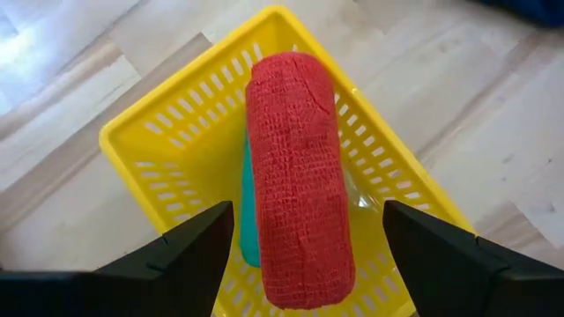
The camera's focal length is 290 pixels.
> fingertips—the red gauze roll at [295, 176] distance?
14 mm
